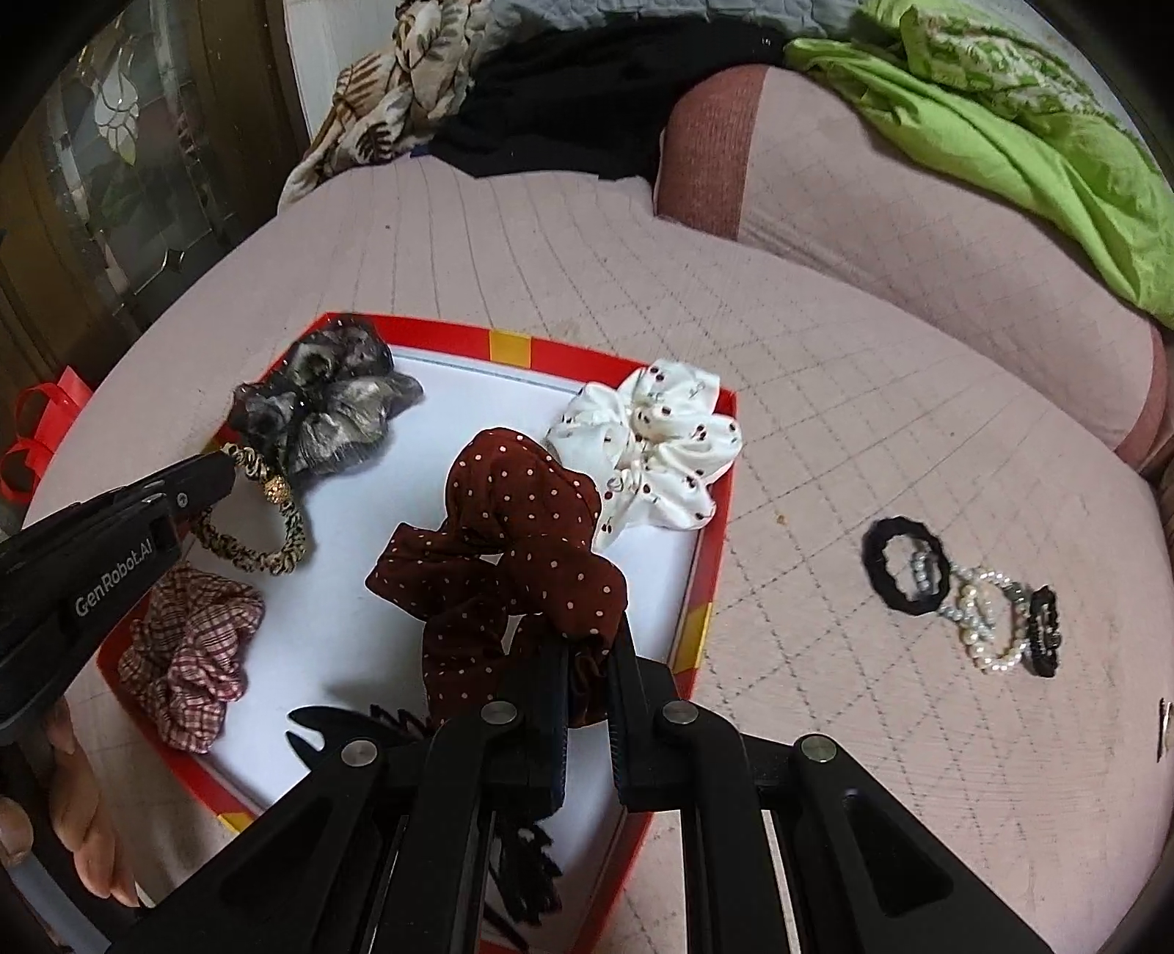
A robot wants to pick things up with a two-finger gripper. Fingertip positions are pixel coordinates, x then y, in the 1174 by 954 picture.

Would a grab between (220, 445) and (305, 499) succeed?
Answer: Yes

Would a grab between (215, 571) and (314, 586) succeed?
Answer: No

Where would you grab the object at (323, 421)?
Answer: [[225, 434], [314, 490]]

